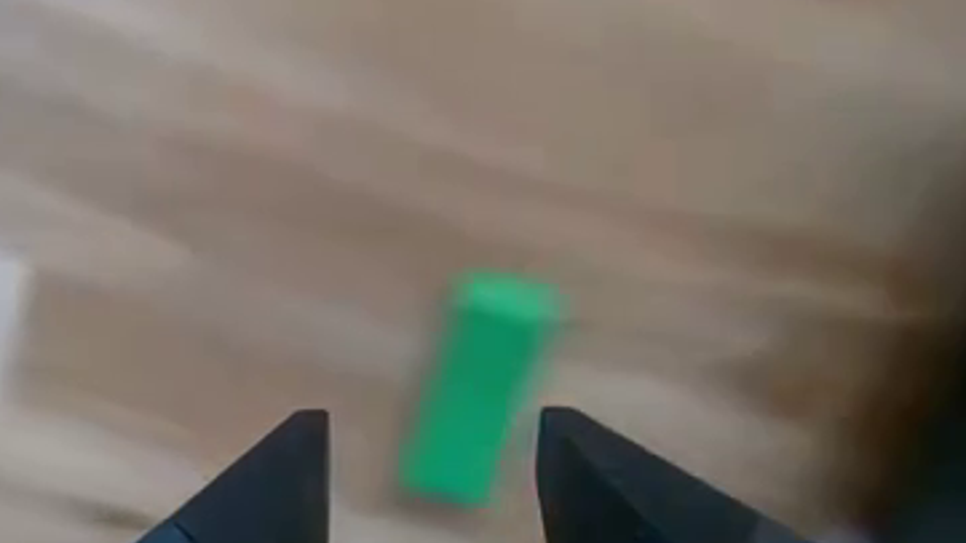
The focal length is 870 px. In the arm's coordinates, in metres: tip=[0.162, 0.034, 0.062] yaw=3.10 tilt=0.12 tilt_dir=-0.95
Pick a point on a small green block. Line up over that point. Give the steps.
Small green block: at (509, 308)
Where the gripper would land: (441, 287)
Error right in the image ≈ 0.014 m
Error up in the image ≈ -0.004 m
Image right, in the arm's axes = (cos(yaw), sin(yaw)) = (cos(3.10), sin(3.10)) = (-0.999, 0.042)
Image up, in the arm's axes = (-sin(yaw), cos(yaw)) = (-0.042, -0.999)
Move = error right × image right + error up × image up = 0.014 × (-0.999, 0.042) + (-0.004) × (-0.042, -0.999) = (-0.014, 0.005) m
New position = tip + move = (0.162, 0.034) + (-0.014, 0.005) = (0.148, 0.039) m
Distance to move = √((-0.014)² + 0.005²) = 0.015 m
Lined up before moving (within 0.02 m)? 0.015 < 0.02, so yes
